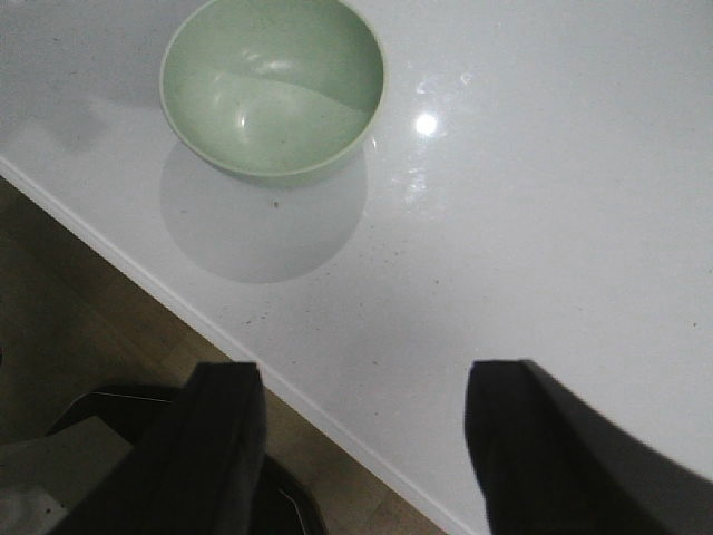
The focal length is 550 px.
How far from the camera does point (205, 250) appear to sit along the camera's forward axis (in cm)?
36.7

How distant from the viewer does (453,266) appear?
37.0 cm

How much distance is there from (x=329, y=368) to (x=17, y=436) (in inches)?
36.01

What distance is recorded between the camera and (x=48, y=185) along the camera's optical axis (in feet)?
1.238

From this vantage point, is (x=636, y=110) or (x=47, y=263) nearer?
(x=636, y=110)

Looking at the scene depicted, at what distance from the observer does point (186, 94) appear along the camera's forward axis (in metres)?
0.356

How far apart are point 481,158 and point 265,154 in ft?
0.513

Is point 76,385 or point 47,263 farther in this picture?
point 47,263

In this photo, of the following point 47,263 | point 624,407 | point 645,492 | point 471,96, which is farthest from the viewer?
point 47,263

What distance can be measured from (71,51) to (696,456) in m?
0.508

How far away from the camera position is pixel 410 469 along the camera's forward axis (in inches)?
12.79

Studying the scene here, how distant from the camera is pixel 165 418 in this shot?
93 mm

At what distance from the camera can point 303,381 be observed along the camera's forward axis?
0.339 metres

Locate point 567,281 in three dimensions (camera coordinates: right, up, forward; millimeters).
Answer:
(144, -18, 370)

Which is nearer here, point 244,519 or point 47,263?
point 244,519

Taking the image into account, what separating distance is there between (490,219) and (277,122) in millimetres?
168

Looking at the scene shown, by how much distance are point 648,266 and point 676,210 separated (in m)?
0.051

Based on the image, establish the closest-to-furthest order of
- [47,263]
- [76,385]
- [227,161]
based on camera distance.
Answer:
[227,161] → [76,385] → [47,263]

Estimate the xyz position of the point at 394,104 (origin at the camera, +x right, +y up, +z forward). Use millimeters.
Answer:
(32, 113, 414)

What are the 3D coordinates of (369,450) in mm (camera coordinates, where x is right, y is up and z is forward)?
(10, -117, 328)

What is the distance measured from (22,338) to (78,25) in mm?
828

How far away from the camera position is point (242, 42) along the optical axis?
0.377m

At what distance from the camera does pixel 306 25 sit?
0.371 metres
